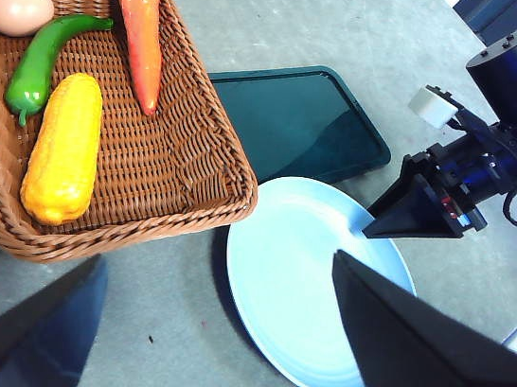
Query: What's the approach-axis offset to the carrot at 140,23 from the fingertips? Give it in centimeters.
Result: 32.5
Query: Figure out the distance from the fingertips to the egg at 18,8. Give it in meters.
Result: 0.347
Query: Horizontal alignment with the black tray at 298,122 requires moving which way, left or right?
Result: right
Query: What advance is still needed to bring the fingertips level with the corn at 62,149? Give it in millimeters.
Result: 183
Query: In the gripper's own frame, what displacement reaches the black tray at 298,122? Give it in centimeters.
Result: right: 9.3, down: 6.8, forward: 40.0
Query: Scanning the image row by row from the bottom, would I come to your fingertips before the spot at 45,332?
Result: no
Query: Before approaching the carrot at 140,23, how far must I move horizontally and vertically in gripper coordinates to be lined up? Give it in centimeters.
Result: left: 7.8, up: 5.0
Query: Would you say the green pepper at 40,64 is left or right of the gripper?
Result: left
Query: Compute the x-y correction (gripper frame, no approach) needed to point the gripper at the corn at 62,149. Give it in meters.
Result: left: 0.113, down: 0.029
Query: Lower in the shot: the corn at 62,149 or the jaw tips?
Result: the jaw tips
